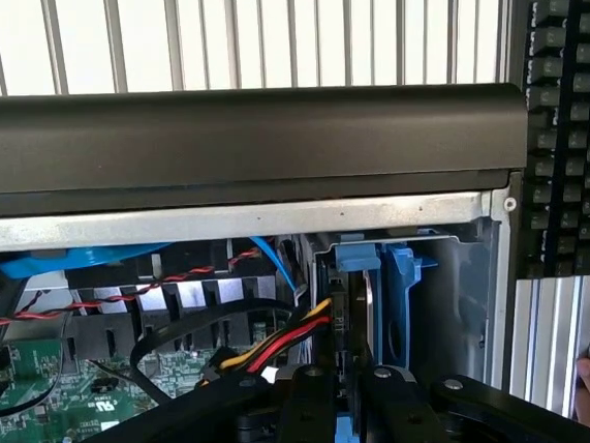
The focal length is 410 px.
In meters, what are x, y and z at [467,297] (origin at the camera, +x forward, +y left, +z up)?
(0.181, -0.078, -0.034)

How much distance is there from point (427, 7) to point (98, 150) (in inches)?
10.62

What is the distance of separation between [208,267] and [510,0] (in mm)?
289

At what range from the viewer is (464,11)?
0.986 ft

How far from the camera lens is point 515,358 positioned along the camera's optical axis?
0.352 m

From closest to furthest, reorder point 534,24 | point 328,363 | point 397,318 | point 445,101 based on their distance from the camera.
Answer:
1. point 328,363
2. point 445,101
3. point 397,318
4. point 534,24

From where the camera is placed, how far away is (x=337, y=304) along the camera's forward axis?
164 mm

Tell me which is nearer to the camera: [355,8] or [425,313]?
[425,313]

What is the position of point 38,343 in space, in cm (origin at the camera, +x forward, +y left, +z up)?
(29.3, 18.4, -8.7)

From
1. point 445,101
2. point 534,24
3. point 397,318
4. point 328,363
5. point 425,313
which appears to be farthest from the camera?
point 534,24

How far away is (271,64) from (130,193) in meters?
0.198

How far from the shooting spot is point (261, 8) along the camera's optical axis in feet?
0.955

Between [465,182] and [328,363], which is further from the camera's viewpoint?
[465,182]

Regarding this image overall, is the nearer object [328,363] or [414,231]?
[328,363]

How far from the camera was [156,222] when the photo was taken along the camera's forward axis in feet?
0.443

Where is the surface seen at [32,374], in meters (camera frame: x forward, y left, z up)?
(0.296, 0.191, -0.111)

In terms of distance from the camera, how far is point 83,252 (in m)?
0.142

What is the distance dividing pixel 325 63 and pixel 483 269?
20.0 cm

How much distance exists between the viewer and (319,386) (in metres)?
0.099

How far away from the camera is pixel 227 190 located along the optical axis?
13.5 cm

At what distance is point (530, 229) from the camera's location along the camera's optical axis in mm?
293

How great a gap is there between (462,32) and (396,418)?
1.001 feet

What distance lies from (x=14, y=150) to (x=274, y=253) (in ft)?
0.362
